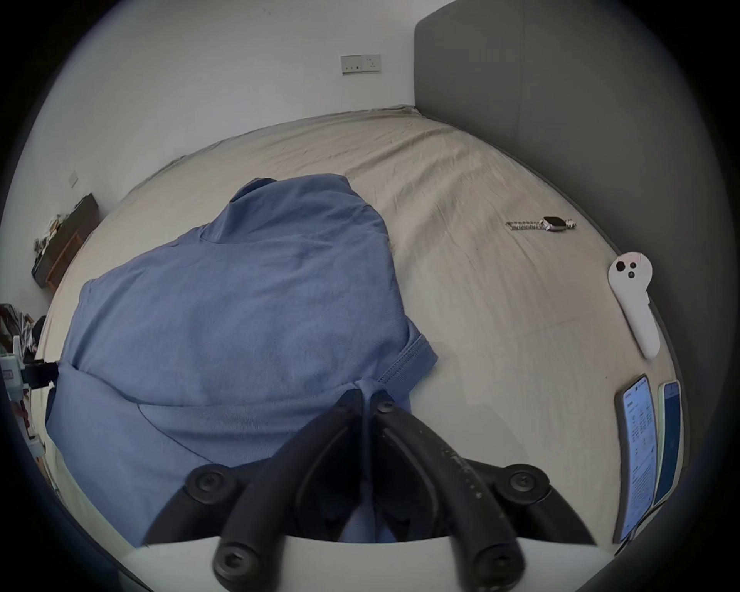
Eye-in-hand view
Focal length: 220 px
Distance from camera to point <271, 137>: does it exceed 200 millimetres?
yes
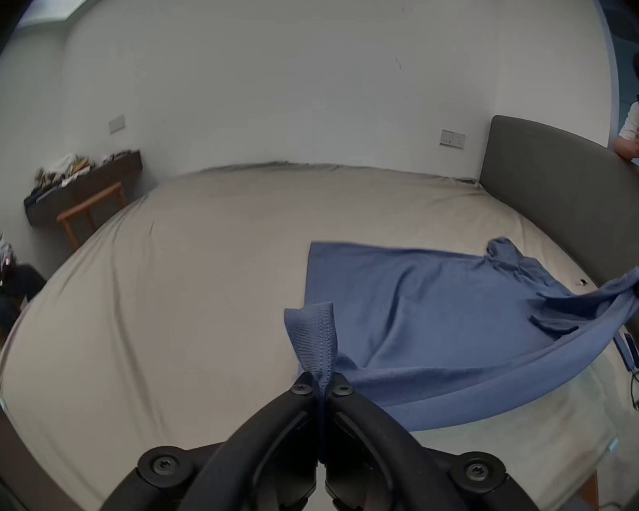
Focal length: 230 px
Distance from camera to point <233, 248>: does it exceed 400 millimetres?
yes
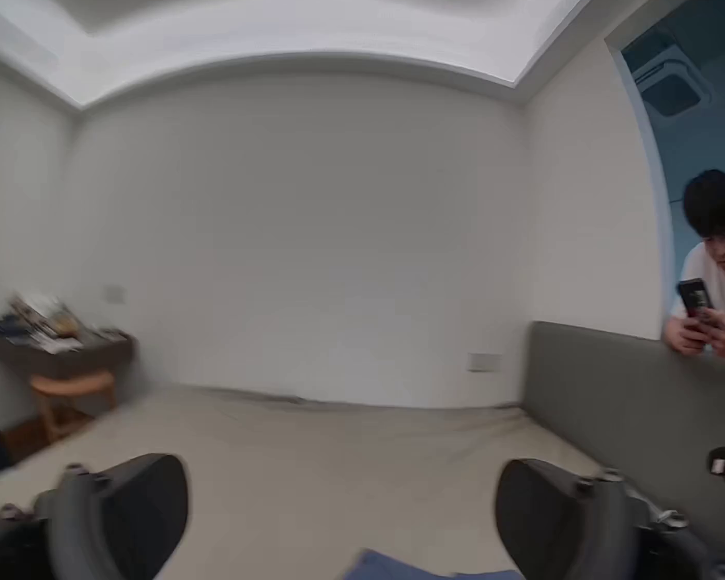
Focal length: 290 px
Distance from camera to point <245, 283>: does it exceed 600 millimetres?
yes
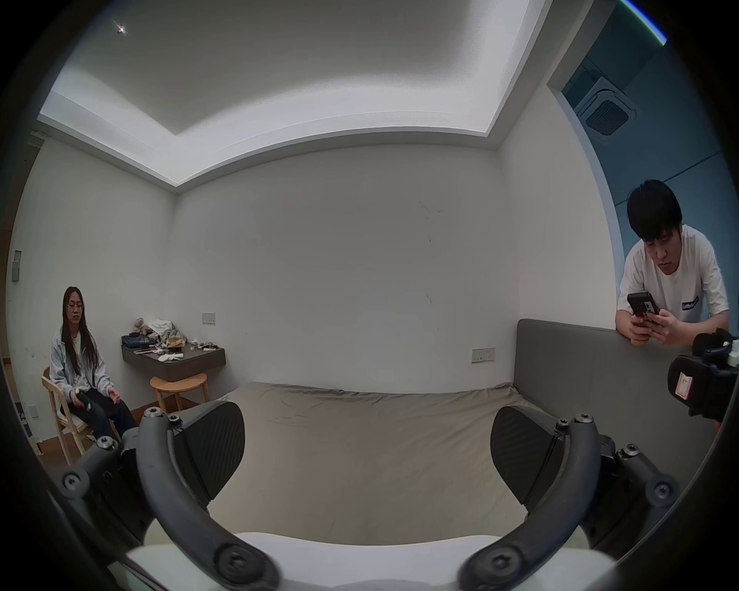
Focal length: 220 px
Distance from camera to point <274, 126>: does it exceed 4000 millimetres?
no
